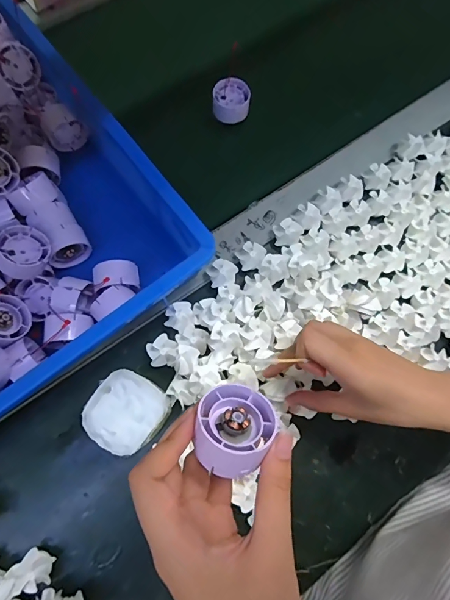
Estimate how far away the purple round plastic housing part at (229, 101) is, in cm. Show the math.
Edge pixels: (231, 77), (231, 124)
Real size: about 6.1 cm
Apparent size = 124 - 77 = 47 px
Focal length: about 370 px
Distance from the camera = focal length * real size / apparent size = 370 * 6.1 / 47 = 48.0 cm
